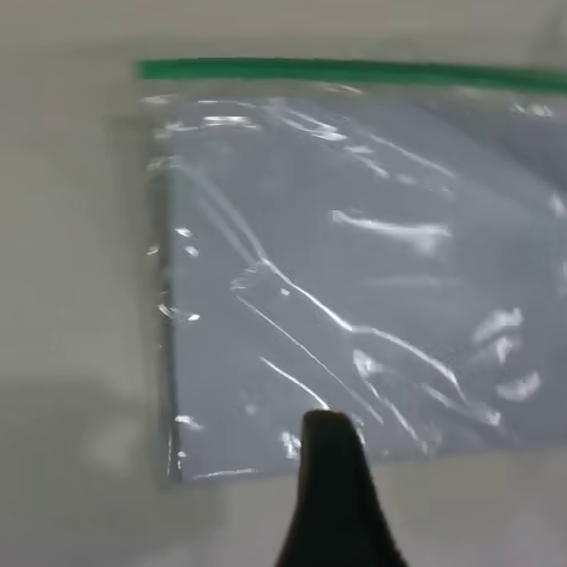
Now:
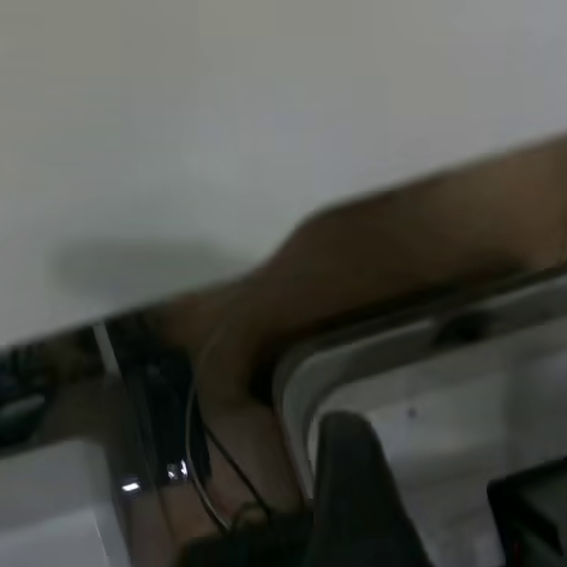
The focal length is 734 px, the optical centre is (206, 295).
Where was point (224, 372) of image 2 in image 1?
out of view
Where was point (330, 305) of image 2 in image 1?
out of view
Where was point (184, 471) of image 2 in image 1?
out of view
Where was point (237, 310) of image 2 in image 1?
out of view
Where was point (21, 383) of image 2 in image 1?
out of view
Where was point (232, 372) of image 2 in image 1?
out of view
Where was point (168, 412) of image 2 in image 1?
out of view
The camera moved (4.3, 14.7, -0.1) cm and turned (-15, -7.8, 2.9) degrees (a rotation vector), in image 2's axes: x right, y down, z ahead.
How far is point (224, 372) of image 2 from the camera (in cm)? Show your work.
Match in image 1: out of view, so can't triangulate
Estimated depth: about 144.6 cm
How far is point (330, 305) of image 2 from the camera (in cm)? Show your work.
Match in image 1: out of view, so can't triangulate
Estimated depth: about 144.3 cm
